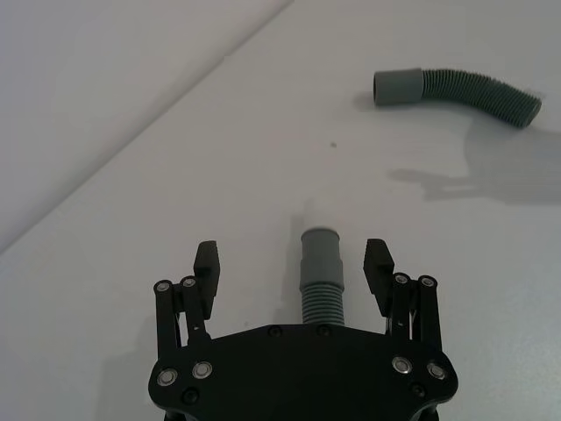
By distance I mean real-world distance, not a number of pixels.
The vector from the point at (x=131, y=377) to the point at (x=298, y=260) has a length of 4.6 in.
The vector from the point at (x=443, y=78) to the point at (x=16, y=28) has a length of 12.1 in.
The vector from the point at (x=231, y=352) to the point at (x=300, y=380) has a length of 0.8 in.
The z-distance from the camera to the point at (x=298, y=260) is 8.9 in.
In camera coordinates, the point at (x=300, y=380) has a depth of 3.5 in.
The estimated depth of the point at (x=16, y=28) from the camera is 8.2 in.
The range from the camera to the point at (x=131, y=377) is 7.1 in.
